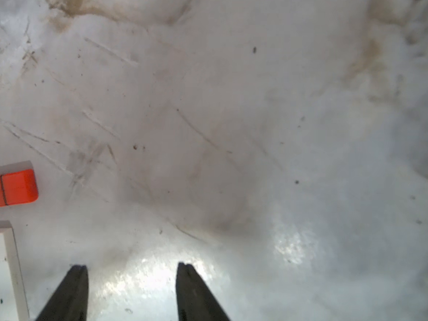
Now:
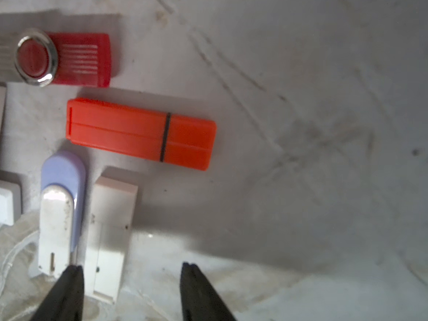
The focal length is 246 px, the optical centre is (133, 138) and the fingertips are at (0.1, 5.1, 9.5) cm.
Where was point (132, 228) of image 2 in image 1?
[11, 259]
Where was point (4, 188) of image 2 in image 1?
out of view
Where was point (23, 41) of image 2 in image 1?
out of view
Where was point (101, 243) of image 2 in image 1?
out of view
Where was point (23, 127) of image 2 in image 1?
out of view
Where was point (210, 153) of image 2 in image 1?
[36, 189]
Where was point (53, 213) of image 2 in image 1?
out of view
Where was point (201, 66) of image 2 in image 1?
[15, 140]
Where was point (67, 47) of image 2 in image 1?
out of view
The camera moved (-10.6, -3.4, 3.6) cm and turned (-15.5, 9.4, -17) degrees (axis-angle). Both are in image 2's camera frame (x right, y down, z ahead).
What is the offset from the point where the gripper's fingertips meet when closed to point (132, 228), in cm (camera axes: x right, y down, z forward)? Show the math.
Same point in image 1: (11, 259)
Lens distortion: small
With the camera's turn undone = (11, 259) rotated by (15.5, -9.4, 17) degrees = (-55, 147)
Parallax in x = -55 - 132 = -187 px
Pixels from centre = -55 - 133 = -188 px
Depth = (focal length * move right - pixels from centre * move ahead) / parallax = (246 * (-10.6) - (-188) * 3.6) / (-187) = (-2607.6 - (-676.8)) / (-187) = -1930.8 / (-187) = 10.3 cm
Right of the camera ~ -0.1 cm
Down from the camera ~ 3.5 cm
Offset = (right, down, depth) - fingertips = (-0.1, 3.5, 10.3) - (0.1, 5.1, 9.5) = (-0.2, -1.6, 0.8) cm
If I closed now, would that point be between the fingertips? maybe
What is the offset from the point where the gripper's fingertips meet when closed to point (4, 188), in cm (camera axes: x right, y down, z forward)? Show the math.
Same point in image 1: out of view, so can't triangulate
Depth by eye ~ 11.2 cm
Right of the camera = (x - centre x) * depth / focal length = (4 - 133) * 11.2 / 246 = -5.9 cm
Down from the camera = (y - centre y) * depth / focal length = (188 - 138) * 11.2 / 246 = 2.3 cm
Offset = (right, down, depth) - fingertips = (-5.9, 2.3, 11.2) - (0.1, 5.1, 9.5) = (-6.0, -2.8, 1.7) cm
If I closed now, would that point be between the fingertips? no
